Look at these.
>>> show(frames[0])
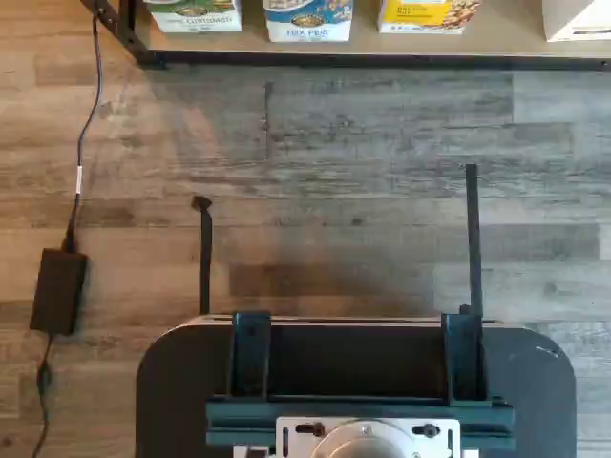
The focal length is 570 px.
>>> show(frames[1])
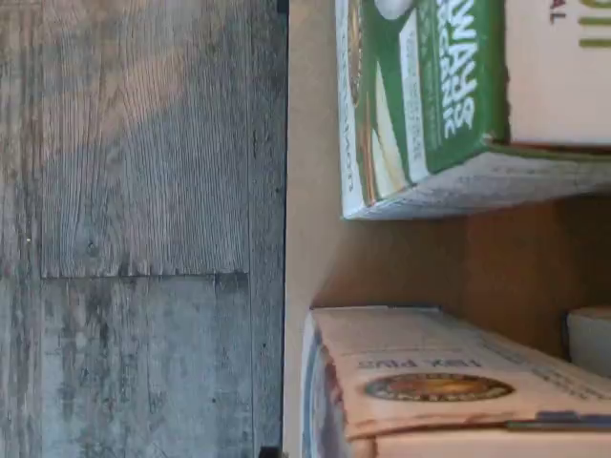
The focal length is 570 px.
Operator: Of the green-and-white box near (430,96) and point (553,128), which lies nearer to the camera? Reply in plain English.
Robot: Point (553,128) is closer.
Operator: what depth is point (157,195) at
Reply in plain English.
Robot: The camera is 37.5 cm from point (157,195).
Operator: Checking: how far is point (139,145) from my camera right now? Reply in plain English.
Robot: The depth is 37.6 cm.
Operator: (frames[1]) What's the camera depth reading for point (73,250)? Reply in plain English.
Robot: It's about 37.2 cm away.
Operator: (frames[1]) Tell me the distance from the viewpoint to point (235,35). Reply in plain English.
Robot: I'd estimate 38.0 cm.
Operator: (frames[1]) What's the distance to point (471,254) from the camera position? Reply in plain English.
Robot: I'd estimate 30.0 cm.
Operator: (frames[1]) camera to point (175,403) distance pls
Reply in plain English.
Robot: Its depth is about 36.9 cm.
